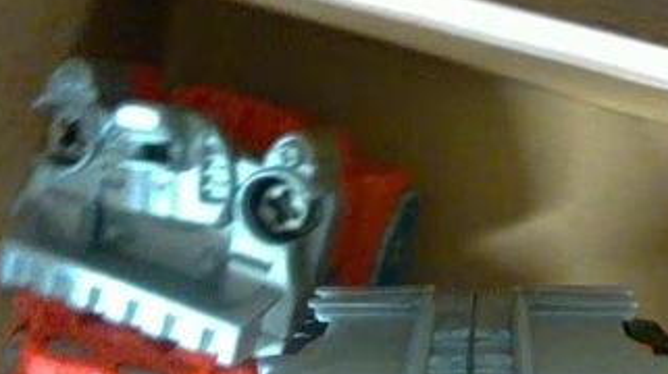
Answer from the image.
How far away does the spot at pixel [562, 227] sit from the point where this was shot (centimetres)? Number only.
Answer:
15.6
Looking at this photo, what's the depth of the spot at pixel [113, 102] (centimetres)? Number only.
Answer:
12.3
how much behind the spot at pixel [614, 354] is the spot at pixel [298, 256]
(in centimetres) Number only.
Answer:
3.8
I'd like to know the distance between the spot at pixel [111, 111] and the spot at pixel [298, 256]. (in centimetres) Number only.
Answer:
3.9
Depth estimate for the spot at pixel [417, 333], please. (in centimetres) Number only.
Answer:
8.8
